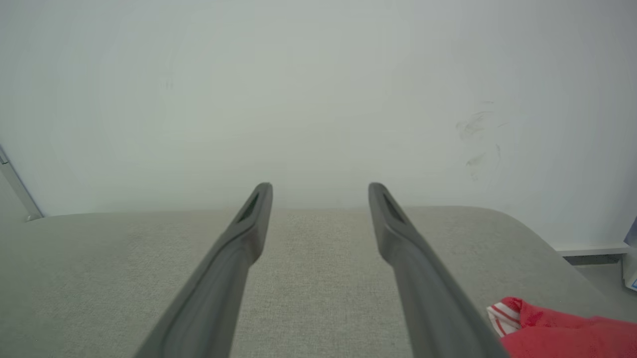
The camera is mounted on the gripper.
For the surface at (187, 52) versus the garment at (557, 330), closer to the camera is the garment at (557, 330).
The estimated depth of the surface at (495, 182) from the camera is 62.1 cm.
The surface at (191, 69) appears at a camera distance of 56.6 cm.
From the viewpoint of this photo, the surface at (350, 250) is 36.0 cm away.
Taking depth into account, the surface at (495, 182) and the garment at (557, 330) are 49.8 cm apart.
